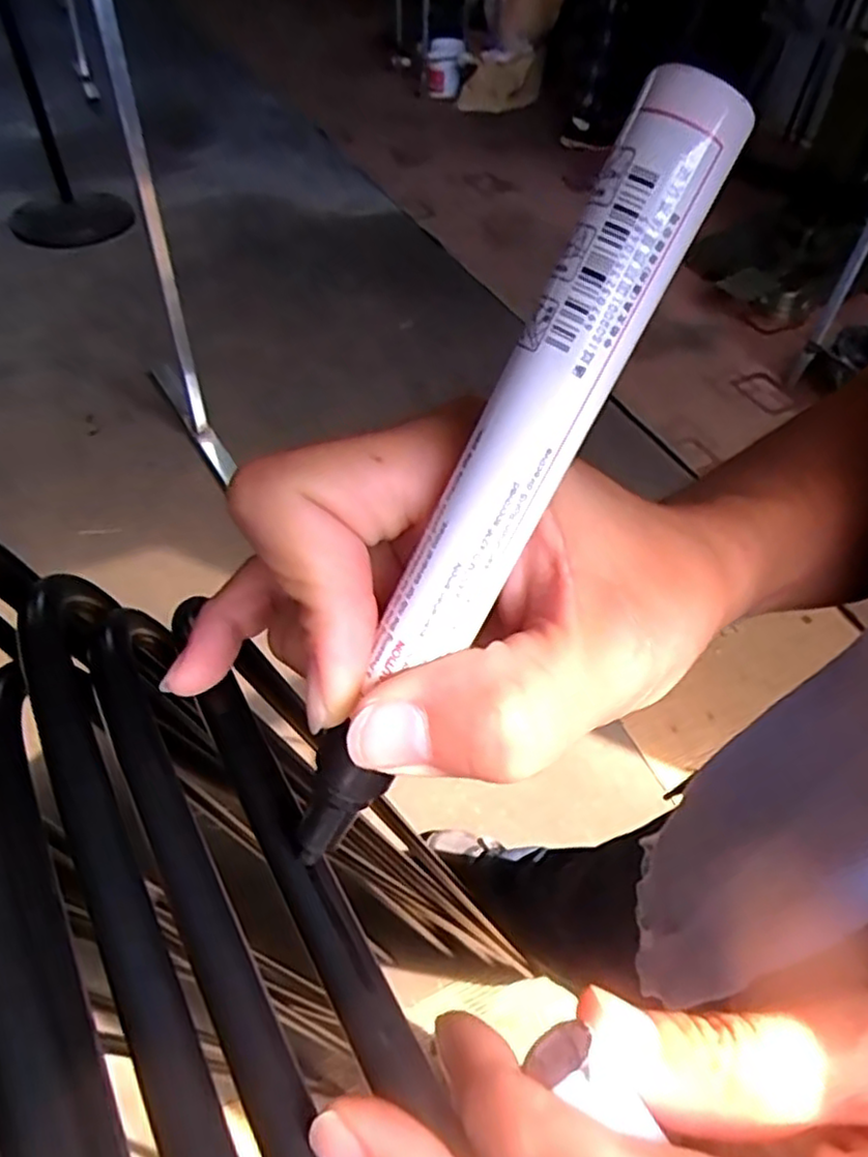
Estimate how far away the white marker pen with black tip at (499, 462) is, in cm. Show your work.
Edges: (712, 76), (321, 858)
Actual size ≈ 13.2 cm
Apparent size = √((712 - 321)² + (858 - 76)²) = 874 px
Focal length ≈ 720 px
Depth = focal length · actual size / apparent size = 720 · 13.2 / 874 = 10.9 cm
